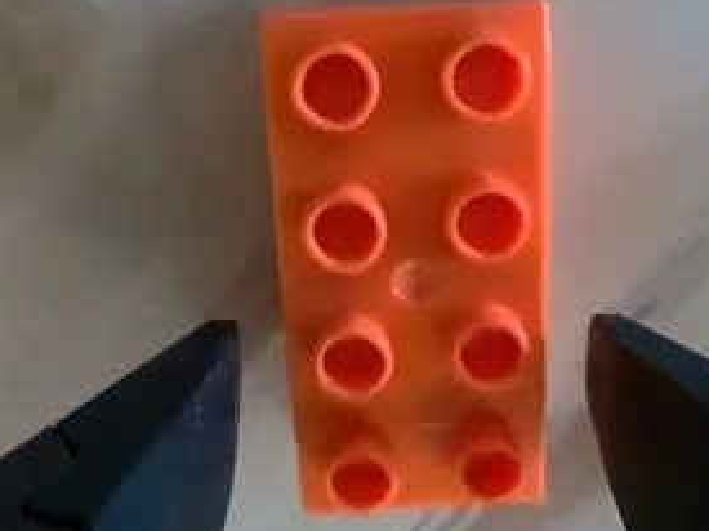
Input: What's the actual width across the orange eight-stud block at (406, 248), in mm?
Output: 31 mm.
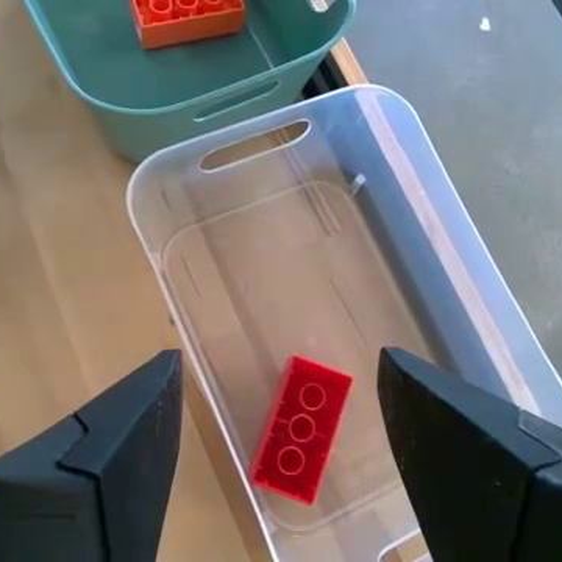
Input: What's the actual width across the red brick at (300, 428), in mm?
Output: 33 mm.
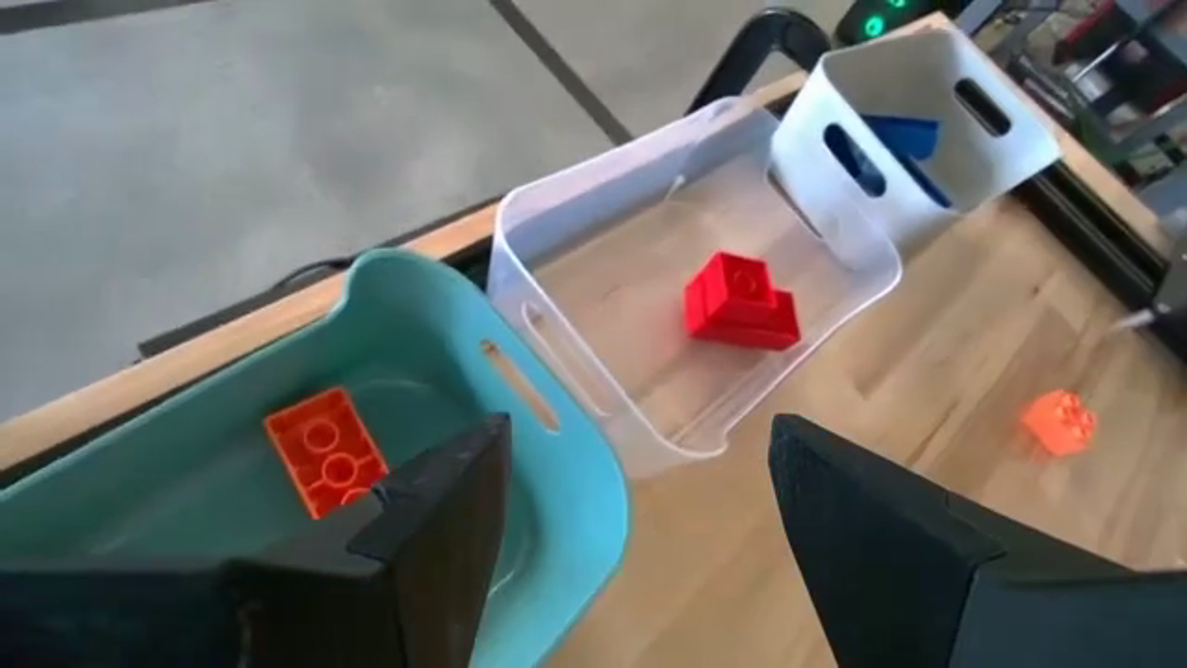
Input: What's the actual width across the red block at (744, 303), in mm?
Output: 68 mm.
